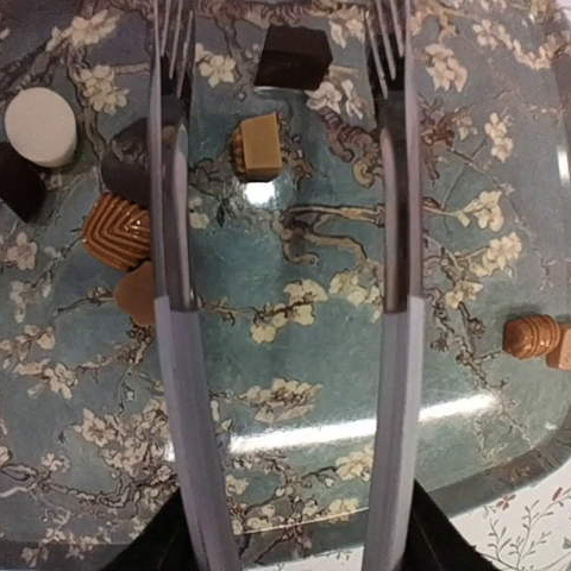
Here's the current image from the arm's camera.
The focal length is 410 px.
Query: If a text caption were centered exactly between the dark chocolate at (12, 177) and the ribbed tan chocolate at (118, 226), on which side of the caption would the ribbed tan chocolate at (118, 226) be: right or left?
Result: Right
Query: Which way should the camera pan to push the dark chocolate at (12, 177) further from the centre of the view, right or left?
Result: Right
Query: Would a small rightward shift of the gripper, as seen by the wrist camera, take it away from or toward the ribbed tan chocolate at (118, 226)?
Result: Away from
